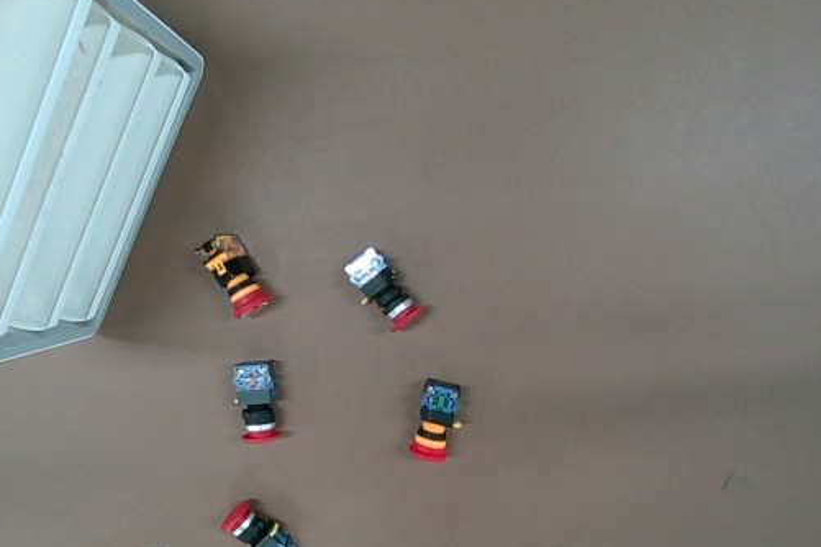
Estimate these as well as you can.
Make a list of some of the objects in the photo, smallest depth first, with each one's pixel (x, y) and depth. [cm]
- small toy figure: [225, 256], 58.7 cm
- small toy figure: [369, 272], 59.2 cm
- small toy figure: [439, 400], 60.8 cm
- small toy figure: [256, 387], 61.1 cm

